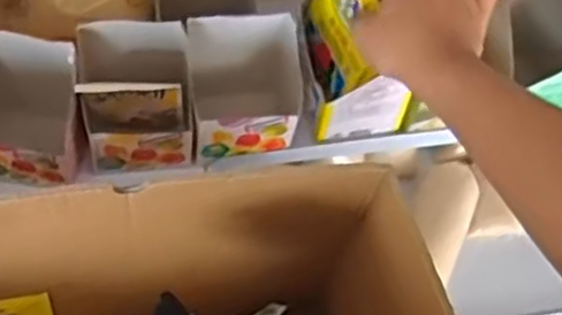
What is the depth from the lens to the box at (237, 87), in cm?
64.4
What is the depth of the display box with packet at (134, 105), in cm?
61.8
